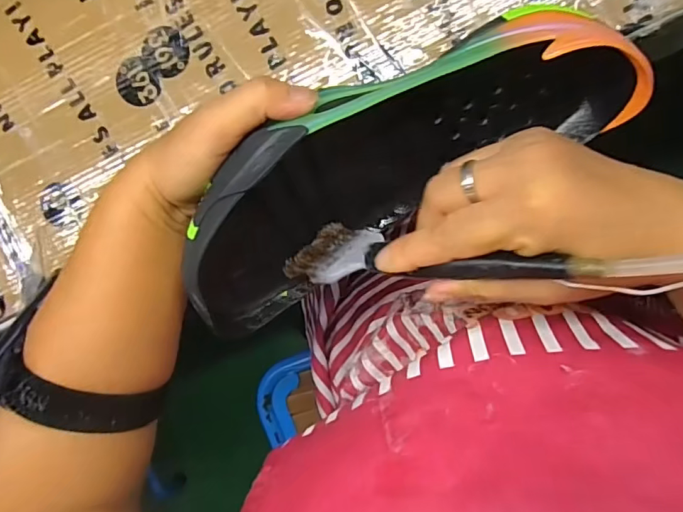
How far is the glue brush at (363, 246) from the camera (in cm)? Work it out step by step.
Edge pixels: (283, 266), (603, 266)
Real span across the view ≈ 15.4 cm
Span in pixels = 603 - 283 = 320 px
Focal length ≈ 490 px
Depth = focal length × real span / span in pixels = 490 × 15.4 / 320 = 23.6 cm
